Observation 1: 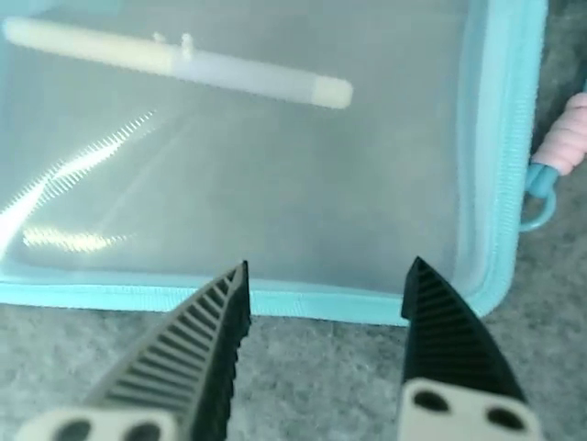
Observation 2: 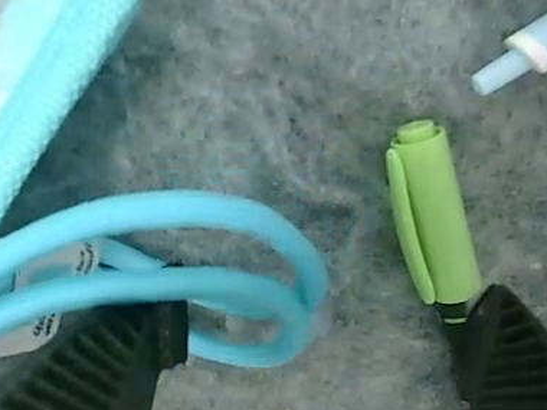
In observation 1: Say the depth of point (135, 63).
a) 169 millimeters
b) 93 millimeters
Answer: a)
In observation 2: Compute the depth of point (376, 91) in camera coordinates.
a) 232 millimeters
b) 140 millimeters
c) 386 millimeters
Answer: b)
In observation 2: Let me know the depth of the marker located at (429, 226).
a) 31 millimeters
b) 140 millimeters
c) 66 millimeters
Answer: b)
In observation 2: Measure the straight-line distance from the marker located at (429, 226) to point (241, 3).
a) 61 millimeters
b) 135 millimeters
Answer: a)
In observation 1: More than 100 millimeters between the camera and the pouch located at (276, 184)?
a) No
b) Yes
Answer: b)
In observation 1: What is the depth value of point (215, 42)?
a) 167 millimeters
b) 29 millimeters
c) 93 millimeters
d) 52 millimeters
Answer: a)
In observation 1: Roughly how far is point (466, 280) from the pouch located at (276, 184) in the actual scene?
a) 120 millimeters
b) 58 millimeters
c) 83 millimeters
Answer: c)
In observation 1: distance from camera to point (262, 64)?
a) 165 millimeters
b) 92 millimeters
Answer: a)
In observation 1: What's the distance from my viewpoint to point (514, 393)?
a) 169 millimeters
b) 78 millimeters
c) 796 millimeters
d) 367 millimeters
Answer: b)
